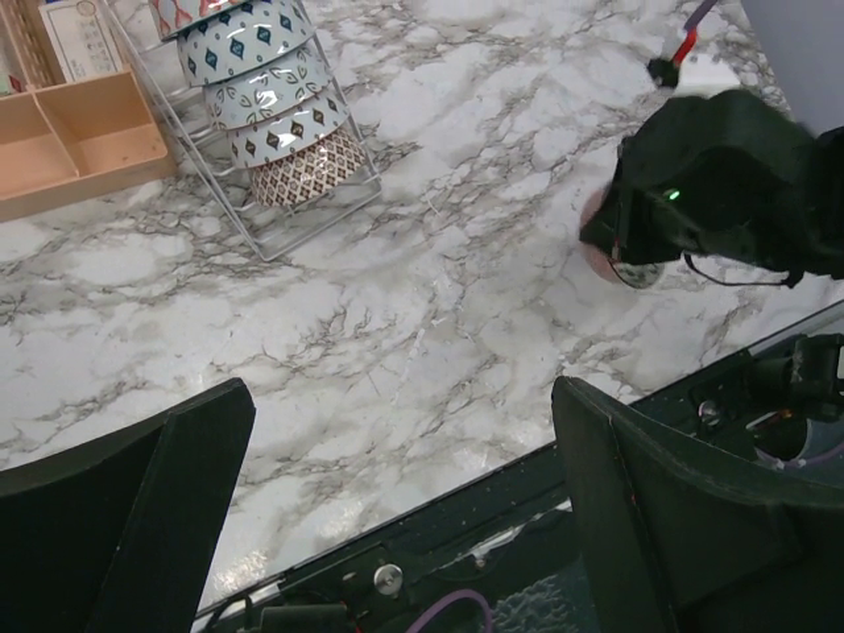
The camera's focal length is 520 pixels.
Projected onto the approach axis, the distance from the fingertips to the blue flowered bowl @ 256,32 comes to 33.6 centimetres.
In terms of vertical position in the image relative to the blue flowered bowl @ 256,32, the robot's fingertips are further down.
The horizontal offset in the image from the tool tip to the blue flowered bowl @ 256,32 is 11.9 centimetres left.
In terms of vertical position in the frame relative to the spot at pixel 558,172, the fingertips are further down.
